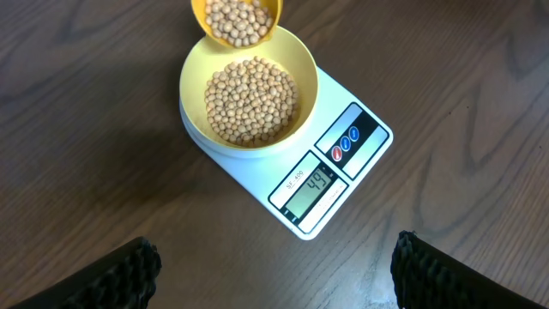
Q1. lateral/vertical alignment correction for the bowl near (x=193, y=102)
Answer in a sentence.
A1. It needs 7.5 cm to the left and 0.4 cm up.

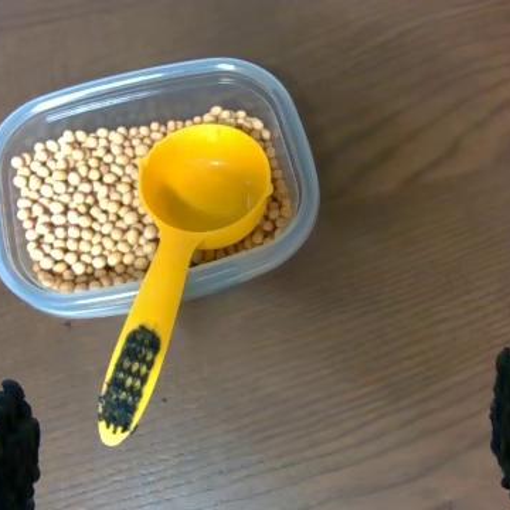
Q2. lateral/vertical alignment correction for the bright yellow scoop near (x=203, y=179)
Answer in a sentence.
A2. It needs 2.5 cm to the left and 0.5 cm up.

